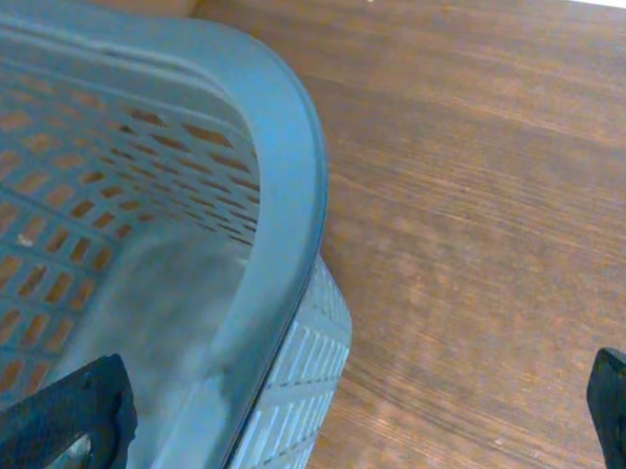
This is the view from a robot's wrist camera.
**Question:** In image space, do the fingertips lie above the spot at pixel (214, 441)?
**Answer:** Yes.

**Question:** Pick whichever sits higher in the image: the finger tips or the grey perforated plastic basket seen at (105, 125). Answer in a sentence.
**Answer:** The grey perforated plastic basket seen at (105, 125) is higher in the image.

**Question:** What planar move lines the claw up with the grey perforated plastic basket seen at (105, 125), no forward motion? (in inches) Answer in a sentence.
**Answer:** To face the grey perforated plastic basket seen at (105, 125) head-on, the hand should translate 5.4 inches left and 0.2 inches up.

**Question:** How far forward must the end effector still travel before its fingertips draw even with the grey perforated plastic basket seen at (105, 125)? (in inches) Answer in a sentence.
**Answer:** To be level with the grey perforated plastic basket seen at (105, 125), the gripper must still advance 6.7 inches.

